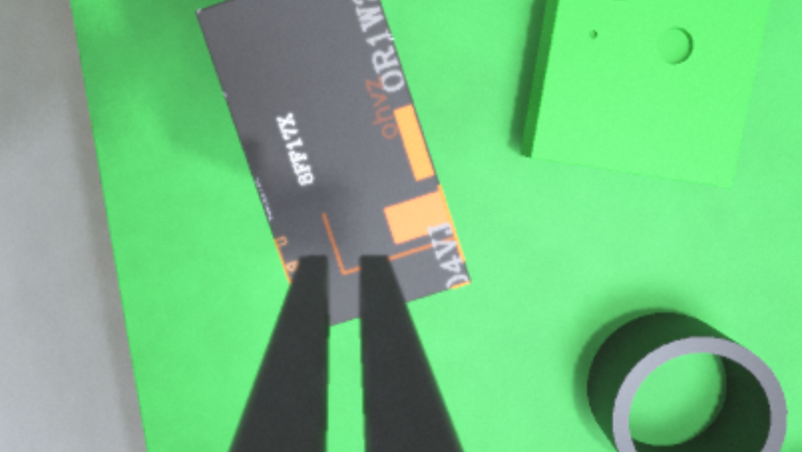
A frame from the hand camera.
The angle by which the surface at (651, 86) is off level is 0 deg.
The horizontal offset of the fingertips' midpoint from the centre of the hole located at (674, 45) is 17.6 cm.
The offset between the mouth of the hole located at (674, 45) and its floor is 0.6 cm.
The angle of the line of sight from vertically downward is 9 deg.
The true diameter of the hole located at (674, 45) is 2.0 cm.
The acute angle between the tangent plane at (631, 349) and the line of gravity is 0 deg.
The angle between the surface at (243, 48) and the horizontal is 0 deg.
